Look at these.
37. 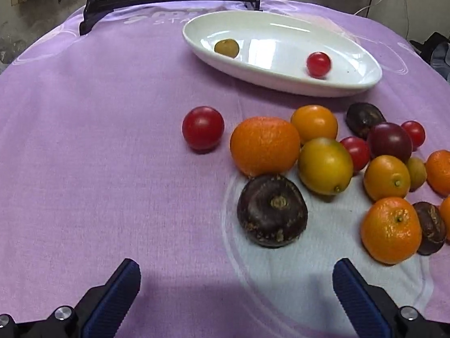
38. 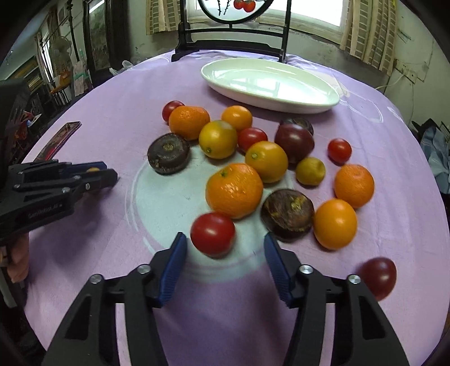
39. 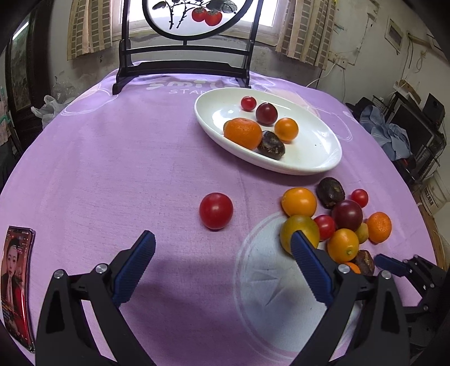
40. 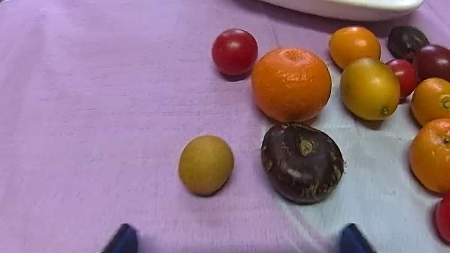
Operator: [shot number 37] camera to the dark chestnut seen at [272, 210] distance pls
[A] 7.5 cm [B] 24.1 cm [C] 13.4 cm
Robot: C
